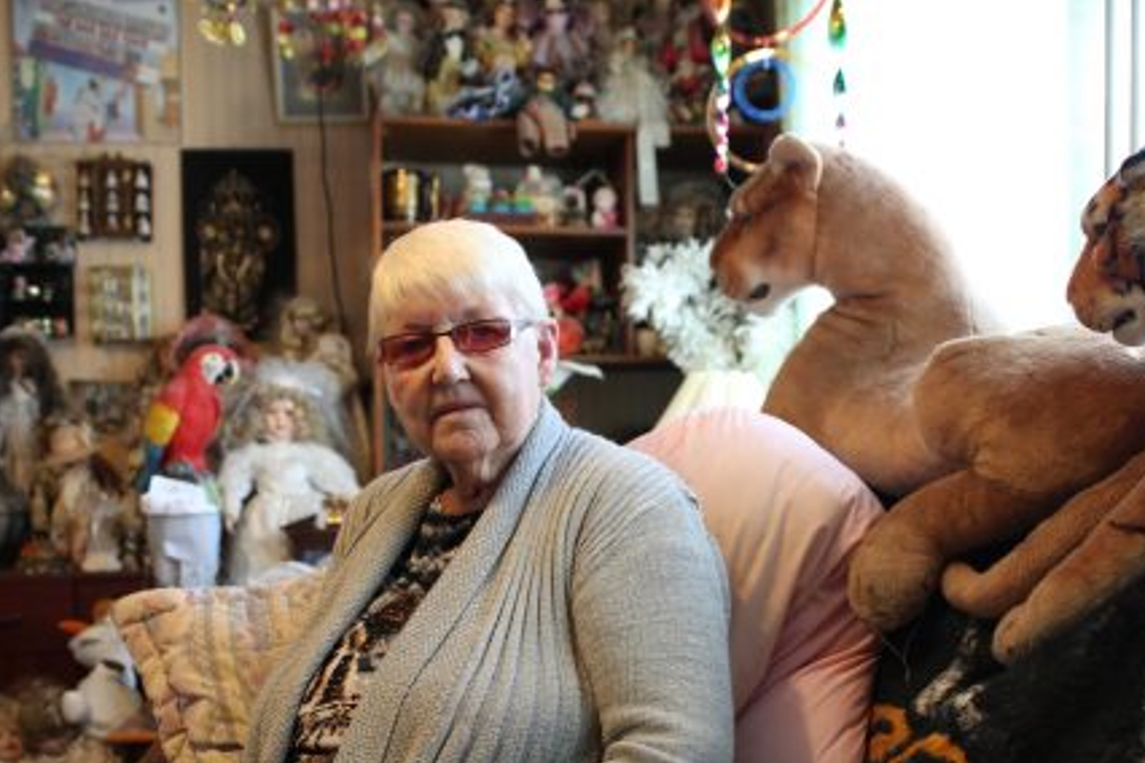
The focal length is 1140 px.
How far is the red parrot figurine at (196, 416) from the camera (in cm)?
295.5
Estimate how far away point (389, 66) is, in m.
3.105
